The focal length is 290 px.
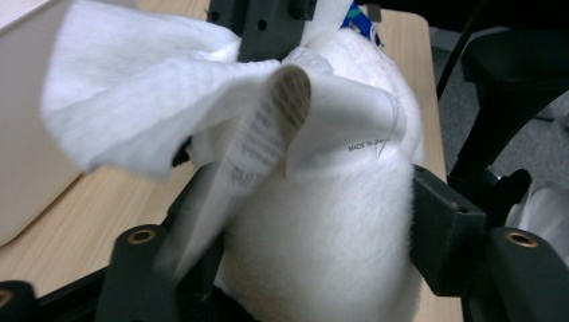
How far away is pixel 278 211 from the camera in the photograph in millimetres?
73

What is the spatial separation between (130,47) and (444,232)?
84 millimetres

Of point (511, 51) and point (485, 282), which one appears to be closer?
point (485, 282)

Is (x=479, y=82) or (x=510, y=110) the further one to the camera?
(x=510, y=110)

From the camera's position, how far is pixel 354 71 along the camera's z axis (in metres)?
0.074

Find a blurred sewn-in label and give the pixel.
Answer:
(259, 144)

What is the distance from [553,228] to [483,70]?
7.79 inches

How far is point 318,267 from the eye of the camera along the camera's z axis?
0.073 m

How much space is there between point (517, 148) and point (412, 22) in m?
1.015

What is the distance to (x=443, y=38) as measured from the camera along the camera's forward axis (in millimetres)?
1373

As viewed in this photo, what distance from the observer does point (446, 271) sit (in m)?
0.069

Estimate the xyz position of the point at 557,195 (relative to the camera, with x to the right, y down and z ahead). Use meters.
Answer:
(0.341, 0.043, 0.362)

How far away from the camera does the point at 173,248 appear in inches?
2.46

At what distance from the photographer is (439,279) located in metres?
0.071

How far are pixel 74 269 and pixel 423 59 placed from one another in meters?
0.461

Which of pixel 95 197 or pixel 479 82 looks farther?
pixel 479 82

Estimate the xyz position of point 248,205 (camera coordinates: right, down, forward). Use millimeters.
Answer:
(-9, 11, 74)

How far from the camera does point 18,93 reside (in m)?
0.201
